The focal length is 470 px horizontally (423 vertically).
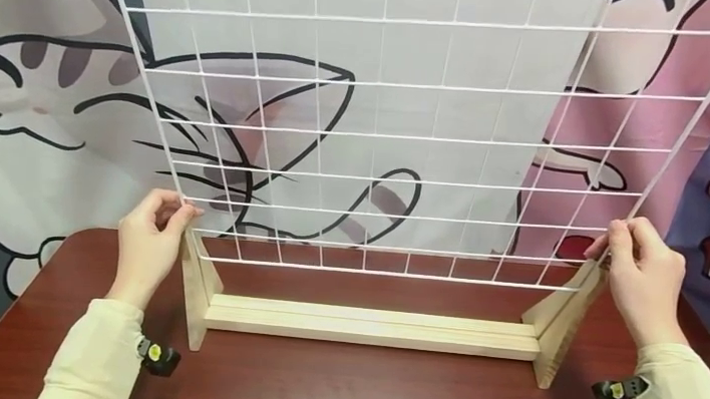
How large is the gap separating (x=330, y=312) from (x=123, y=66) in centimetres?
43.9

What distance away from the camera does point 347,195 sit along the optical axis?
28.42 inches

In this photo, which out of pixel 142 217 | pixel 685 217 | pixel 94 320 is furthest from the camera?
pixel 685 217

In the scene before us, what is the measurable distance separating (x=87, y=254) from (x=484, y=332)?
0.637 meters

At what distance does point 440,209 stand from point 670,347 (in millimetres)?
362

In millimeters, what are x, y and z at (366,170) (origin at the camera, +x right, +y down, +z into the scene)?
(16, -45, 675)

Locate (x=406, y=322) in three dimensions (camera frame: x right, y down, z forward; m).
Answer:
(0.070, 0.183, 0.617)

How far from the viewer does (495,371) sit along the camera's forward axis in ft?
1.950

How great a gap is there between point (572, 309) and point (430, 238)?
0.256 meters

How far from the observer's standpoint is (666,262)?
1.434 feet

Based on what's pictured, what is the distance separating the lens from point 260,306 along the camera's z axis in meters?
0.617

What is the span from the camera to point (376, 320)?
615mm

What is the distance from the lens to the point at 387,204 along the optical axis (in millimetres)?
726

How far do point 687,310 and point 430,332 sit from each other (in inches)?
16.37

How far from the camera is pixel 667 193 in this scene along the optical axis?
691 millimetres

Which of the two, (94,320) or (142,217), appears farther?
(142,217)

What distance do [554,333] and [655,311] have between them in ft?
0.513

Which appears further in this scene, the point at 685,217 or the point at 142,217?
the point at 685,217

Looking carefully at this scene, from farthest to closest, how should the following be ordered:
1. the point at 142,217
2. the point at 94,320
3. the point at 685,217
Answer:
1. the point at 685,217
2. the point at 142,217
3. the point at 94,320

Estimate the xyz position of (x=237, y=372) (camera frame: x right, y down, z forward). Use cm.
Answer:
(-14.7, 23.9, 55.3)

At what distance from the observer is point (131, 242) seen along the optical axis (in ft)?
1.462

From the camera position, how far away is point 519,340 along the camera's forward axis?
0.608 m
